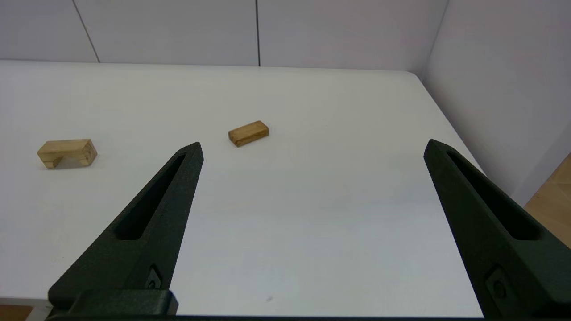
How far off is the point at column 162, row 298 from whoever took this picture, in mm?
I'd say 62 millimetres.
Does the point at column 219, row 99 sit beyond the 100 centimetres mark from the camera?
Nope
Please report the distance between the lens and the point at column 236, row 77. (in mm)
Its depth is about 663 millimetres.
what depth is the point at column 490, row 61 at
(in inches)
I'd estimate 18.6 inches.
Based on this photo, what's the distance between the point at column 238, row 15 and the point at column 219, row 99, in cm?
Approximately 20.3 centimetres.
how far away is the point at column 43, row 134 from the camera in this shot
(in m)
0.510 metres, roughly.
